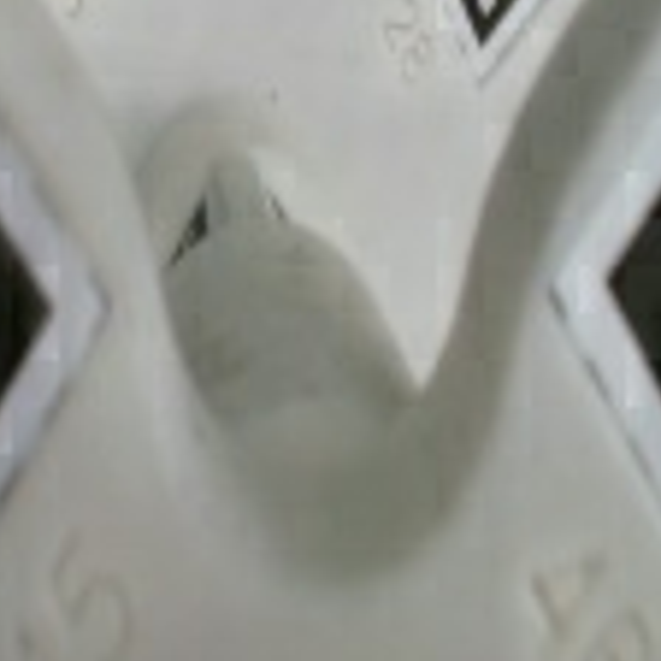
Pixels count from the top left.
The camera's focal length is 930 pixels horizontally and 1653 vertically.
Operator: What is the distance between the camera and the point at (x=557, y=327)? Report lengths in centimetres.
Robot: about 5.6 centimetres
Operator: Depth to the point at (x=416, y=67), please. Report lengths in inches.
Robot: about 6.9 inches
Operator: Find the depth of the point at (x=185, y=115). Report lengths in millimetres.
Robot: about 168 millimetres
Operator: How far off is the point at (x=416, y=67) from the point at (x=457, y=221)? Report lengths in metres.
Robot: about 0.019 metres
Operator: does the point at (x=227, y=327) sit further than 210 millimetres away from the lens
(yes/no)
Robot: no
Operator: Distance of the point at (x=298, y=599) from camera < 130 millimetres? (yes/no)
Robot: yes
